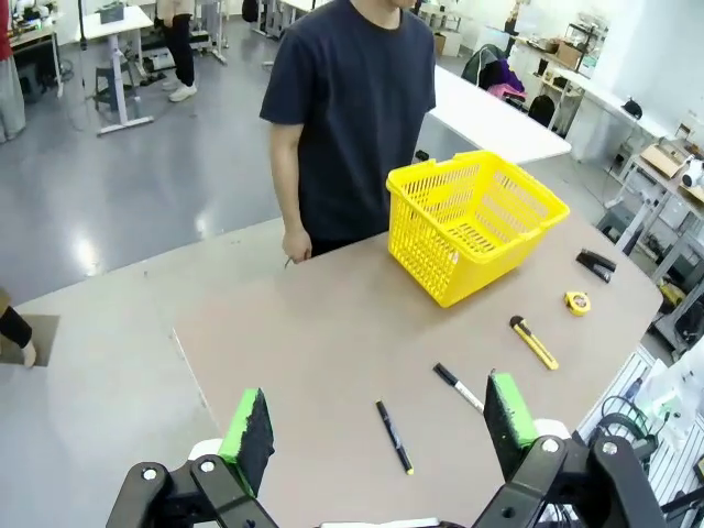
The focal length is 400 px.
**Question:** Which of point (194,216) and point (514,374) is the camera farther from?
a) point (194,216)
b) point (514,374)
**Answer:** a

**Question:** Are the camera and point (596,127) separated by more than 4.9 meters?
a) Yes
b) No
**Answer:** b

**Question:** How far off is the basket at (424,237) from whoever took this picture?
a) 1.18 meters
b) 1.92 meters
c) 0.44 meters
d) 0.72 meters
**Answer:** d

